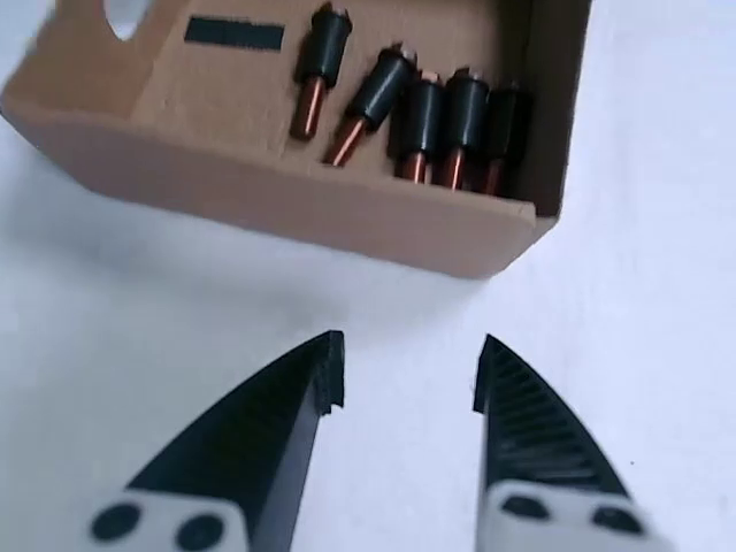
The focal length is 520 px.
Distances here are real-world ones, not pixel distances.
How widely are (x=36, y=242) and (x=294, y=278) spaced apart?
0.112 m

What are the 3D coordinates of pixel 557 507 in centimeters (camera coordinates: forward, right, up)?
(7.8, 2.7, -3.5)

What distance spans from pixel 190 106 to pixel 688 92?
0.244 m

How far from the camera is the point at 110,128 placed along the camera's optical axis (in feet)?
0.548

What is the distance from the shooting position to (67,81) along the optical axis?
0.200 meters

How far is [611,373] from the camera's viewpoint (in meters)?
0.209

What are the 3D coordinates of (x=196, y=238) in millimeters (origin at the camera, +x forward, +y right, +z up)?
(224, -78, 16)

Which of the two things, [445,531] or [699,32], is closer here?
[445,531]

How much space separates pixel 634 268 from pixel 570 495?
0.170m

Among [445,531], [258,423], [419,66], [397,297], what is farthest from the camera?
[419,66]

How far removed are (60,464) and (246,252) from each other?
0.104 meters

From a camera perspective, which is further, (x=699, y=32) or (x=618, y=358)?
(x=699, y=32)

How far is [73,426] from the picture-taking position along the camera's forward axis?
0.195 meters

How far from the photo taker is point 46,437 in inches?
7.62

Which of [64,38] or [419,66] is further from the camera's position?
[419,66]

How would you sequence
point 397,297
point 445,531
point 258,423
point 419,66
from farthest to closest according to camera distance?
1. point 419,66
2. point 397,297
3. point 445,531
4. point 258,423

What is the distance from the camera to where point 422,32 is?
265 mm

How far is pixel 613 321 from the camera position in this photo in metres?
0.216

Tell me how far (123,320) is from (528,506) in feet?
0.601

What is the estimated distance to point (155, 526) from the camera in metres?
0.072

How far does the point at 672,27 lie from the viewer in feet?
0.899

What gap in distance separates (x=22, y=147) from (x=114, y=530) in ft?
0.759

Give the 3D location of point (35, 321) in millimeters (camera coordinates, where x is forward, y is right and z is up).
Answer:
(209, -138, -18)
